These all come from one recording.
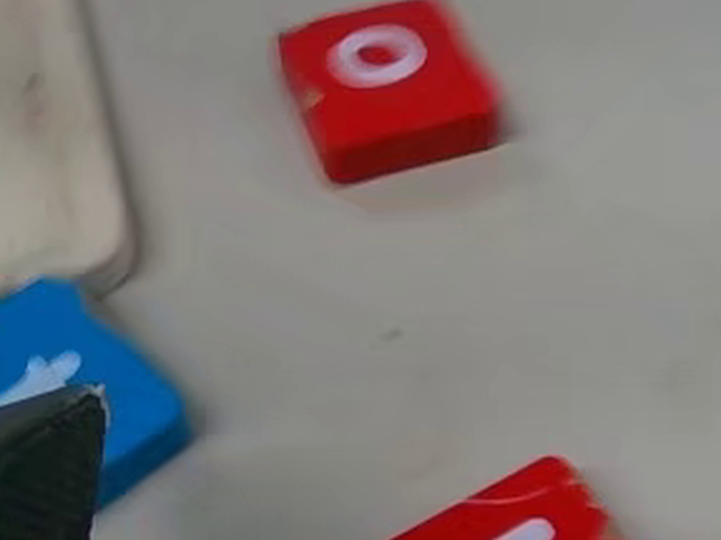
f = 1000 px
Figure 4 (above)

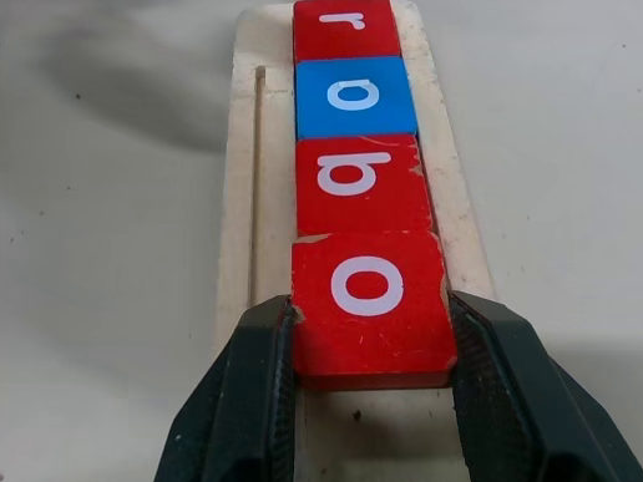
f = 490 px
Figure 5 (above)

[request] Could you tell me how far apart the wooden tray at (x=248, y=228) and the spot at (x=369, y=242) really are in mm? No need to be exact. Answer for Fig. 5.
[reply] 34 millimeters
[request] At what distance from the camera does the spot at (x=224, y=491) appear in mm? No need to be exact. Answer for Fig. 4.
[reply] 125 millimeters
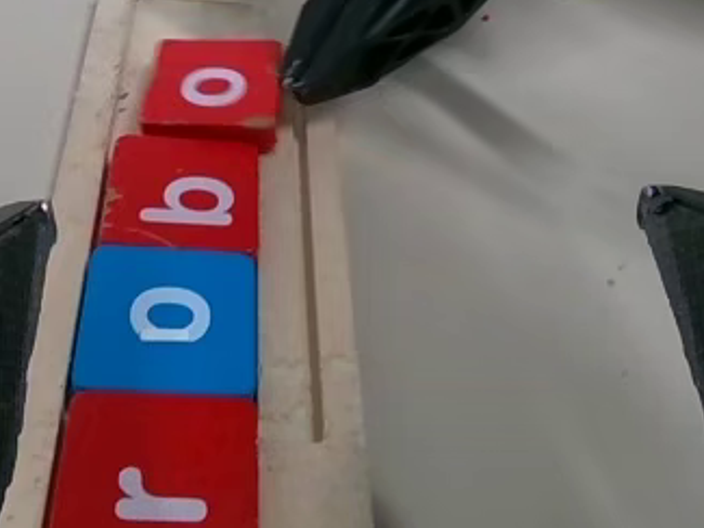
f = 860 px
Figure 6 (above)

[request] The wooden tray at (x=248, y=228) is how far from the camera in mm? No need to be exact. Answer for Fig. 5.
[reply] 120 millimeters
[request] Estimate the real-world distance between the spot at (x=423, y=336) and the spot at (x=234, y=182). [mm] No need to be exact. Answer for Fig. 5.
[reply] 66 millimeters
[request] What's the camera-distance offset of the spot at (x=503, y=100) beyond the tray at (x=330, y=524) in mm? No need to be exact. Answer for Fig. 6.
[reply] 82 millimeters
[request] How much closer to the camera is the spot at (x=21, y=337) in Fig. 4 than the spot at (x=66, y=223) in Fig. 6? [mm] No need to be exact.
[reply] 42 millimeters
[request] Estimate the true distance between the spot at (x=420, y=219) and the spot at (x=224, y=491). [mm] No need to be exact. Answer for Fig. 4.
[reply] 54 millimeters
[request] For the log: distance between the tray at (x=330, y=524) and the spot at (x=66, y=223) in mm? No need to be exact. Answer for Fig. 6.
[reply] 79 millimeters
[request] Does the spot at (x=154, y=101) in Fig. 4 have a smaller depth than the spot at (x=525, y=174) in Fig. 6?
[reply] yes
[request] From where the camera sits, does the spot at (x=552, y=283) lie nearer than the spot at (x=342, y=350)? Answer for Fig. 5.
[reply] no
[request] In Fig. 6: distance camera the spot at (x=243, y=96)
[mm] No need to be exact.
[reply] 192 millimeters
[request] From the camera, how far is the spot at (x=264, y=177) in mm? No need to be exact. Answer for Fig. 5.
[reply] 128 millimeters
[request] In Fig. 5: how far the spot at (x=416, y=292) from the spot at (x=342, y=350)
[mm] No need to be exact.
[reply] 18 millimeters
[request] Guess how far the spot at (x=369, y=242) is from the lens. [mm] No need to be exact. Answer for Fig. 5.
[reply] 100 millimeters
